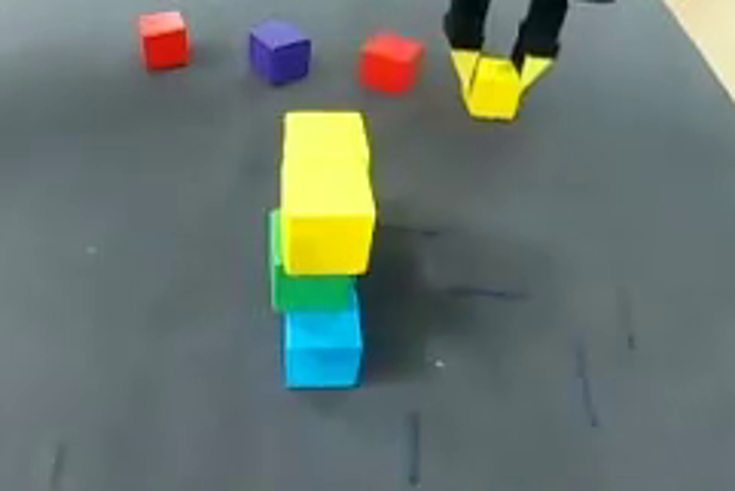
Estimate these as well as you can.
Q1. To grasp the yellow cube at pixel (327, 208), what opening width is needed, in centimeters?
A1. I'd estimate 3.0 cm.

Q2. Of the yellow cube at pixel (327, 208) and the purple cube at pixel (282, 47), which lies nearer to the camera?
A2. The yellow cube is the nearer one.

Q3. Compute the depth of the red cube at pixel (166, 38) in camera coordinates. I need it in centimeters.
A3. Somewhere near 40.3 cm.

